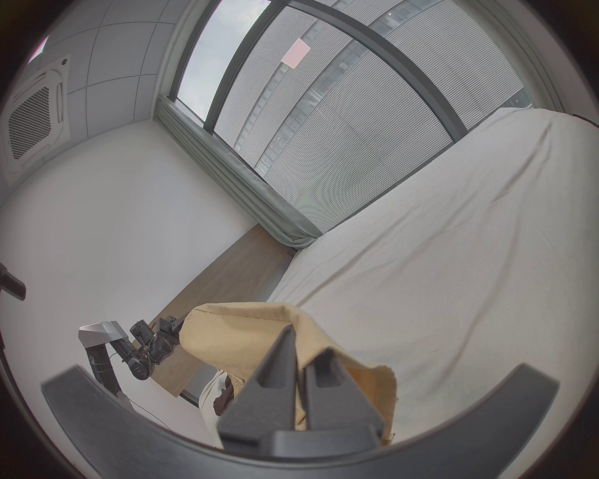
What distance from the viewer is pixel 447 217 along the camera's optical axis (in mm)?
380

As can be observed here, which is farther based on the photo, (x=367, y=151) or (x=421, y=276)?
(x=367, y=151)

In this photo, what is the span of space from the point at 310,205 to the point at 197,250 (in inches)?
39.42

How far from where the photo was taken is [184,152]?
1459mm

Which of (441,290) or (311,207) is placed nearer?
(441,290)

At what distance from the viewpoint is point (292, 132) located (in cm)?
111.6

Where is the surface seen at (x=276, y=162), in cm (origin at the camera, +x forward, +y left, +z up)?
(130.3, 19.2, 66.2)

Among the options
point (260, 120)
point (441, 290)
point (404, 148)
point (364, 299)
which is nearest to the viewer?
point (441, 290)

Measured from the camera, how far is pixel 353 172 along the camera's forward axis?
1.116 m

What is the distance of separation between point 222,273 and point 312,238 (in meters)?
0.805

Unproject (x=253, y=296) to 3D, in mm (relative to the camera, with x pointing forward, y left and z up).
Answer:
(1145, 339, -417)

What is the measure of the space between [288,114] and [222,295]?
1415 millimetres

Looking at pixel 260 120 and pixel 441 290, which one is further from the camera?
pixel 260 120

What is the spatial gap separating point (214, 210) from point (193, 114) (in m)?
1.270

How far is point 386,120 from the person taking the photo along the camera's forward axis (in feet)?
2.749

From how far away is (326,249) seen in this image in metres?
1.040

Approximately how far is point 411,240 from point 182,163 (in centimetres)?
201.1

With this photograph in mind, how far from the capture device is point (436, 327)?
8.54 inches

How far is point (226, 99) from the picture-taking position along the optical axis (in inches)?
45.03

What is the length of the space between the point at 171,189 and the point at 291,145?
1.139 meters

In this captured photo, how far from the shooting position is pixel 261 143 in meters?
1.257

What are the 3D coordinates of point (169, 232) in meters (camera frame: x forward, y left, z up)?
(1.036, 0.995, 0.056)

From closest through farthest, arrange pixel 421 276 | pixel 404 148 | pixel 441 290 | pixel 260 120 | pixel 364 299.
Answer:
pixel 441 290
pixel 421 276
pixel 364 299
pixel 404 148
pixel 260 120
